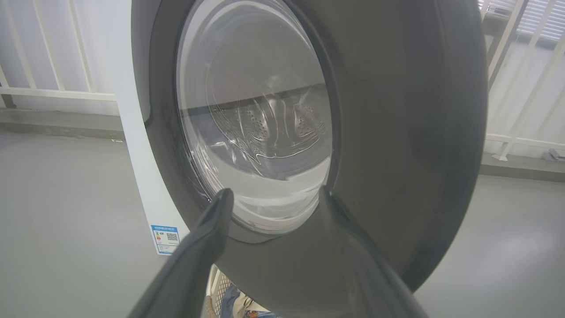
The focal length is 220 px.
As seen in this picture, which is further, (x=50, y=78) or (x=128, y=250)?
(x=50, y=78)

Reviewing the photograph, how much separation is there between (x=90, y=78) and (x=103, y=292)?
1.11m

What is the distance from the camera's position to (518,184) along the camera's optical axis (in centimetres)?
113.3

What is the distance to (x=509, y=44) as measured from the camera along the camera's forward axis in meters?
1.00

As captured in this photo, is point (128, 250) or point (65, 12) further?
point (65, 12)

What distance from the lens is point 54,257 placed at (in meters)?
0.57

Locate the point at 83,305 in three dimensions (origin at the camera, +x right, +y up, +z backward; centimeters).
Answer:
(-45.3, -34.8, -47.6)

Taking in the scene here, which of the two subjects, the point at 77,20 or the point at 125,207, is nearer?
the point at 125,207

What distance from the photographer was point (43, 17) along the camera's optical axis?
0.95 meters

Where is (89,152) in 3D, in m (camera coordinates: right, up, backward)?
(-0.963, 0.010, -1.077)

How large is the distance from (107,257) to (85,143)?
0.87 m

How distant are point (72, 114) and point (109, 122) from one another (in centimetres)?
26.5

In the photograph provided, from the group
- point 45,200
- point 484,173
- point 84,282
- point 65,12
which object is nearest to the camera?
point 84,282

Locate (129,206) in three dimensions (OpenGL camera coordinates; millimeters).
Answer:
(-539, -188, -769)

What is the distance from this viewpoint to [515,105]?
3.763ft

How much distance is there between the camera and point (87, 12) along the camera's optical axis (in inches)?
38.14

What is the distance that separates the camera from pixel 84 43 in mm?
1030

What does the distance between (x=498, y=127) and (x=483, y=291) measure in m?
1.08

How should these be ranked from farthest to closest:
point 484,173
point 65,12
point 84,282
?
point 484,173
point 65,12
point 84,282

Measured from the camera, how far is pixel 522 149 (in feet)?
4.09

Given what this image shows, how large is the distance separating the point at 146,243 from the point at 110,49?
0.54m

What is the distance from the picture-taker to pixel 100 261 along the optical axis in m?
0.58

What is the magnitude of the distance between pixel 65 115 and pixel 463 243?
6.711ft
